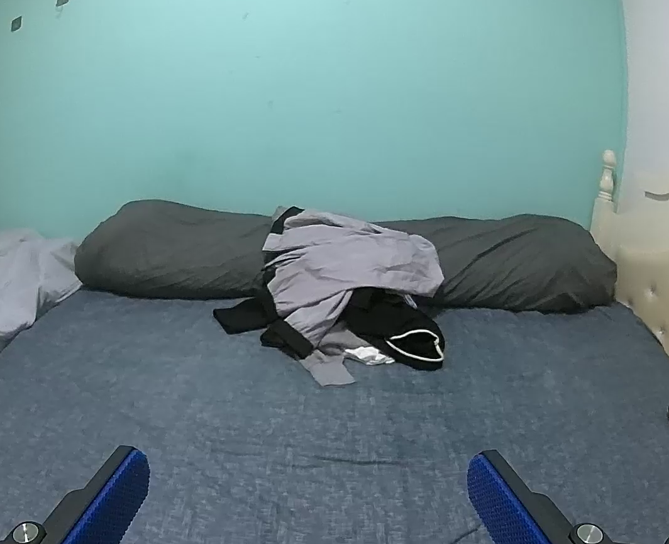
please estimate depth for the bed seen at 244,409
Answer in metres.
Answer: 0.670 m
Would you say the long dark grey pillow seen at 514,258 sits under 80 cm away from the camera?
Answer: no
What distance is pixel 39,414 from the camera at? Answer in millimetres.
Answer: 560 mm
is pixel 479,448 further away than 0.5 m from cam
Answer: yes
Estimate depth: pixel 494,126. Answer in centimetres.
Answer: 124.3 cm
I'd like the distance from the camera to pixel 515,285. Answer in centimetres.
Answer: 108.6 cm
